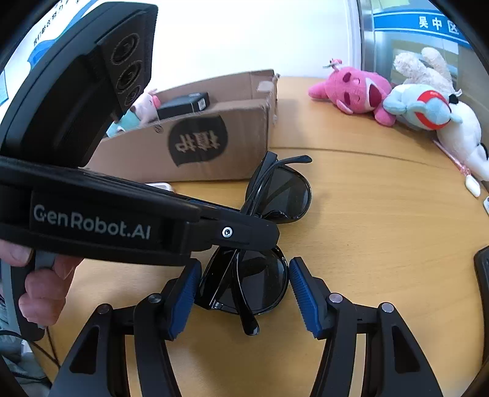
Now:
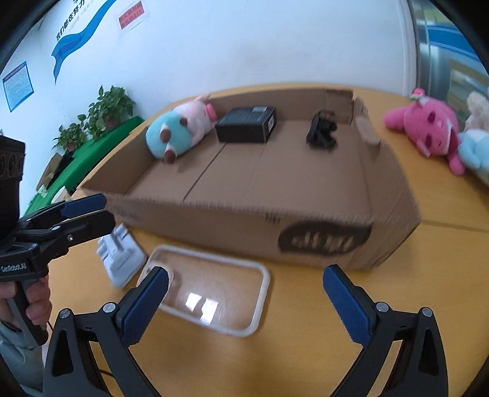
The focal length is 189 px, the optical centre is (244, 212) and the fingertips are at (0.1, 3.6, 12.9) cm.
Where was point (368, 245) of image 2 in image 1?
[231, 138]
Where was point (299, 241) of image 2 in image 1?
[181, 147]
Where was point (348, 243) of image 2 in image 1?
[213, 139]
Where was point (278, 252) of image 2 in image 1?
[176, 166]
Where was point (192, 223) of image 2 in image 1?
[120, 155]
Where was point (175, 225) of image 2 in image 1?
[111, 162]
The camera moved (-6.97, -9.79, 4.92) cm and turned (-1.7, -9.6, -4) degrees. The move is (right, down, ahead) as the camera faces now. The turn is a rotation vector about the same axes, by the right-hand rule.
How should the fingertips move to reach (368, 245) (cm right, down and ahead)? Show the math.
In image 1: (231, 138)
Lens distortion: too large to triangulate
Estimated depth ~ 11.5 cm
Right of the camera ~ 9.1 cm
Down from the camera ~ 2.4 cm
Offset = (right, down, depth) - fingertips = (9.1, 2.4, 11.5) - (0.1, 3.6, 12.9) = (9.0, -1.2, -1.4) cm
Between the fingers? no
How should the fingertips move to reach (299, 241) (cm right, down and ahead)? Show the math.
In image 1: (181, 147)
Lens distortion: too large to triangulate
Estimated depth ~ 13.4 cm
Right of the camera ~ 4.1 cm
Down from the camera ~ 2.2 cm
Offset = (right, down, depth) - fingertips = (4.1, 2.2, 13.4) - (0.1, 3.6, 12.9) = (4.0, -1.4, 0.5) cm
Between the fingers? maybe
